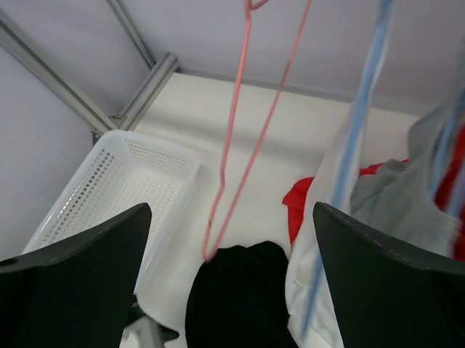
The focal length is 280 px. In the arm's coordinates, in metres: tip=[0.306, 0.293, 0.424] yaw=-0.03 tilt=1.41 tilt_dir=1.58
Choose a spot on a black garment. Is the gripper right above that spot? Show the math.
Black garment: at (236, 304)
Going straight down, the gripper lands at: (286, 300)
Gap right in the image ≈ -0.084 m
Gap up in the image ≈ -0.005 m
Image right, in the arm's axes = (cos(yaw), sin(yaw)) = (cos(-0.03), sin(-0.03)) = (1.000, -0.030)
Image up, in the arm's axes = (-sin(yaw), cos(yaw)) = (0.030, 1.000)
Move = gap right * image right + gap up * image up = -0.084 * (1.000, -0.030) + (-0.005) * (0.030, 1.000) = (-0.084, -0.002) m
New position = tip + move = (0.306, 0.293) + (-0.084, -0.002) = (0.222, 0.291) m
Distance to move = sqrt((-0.084)^2 + (-0.002)^2) = 0.084 m
Lined up (within 0.02 m)? 0.084 >= 0.02, so no
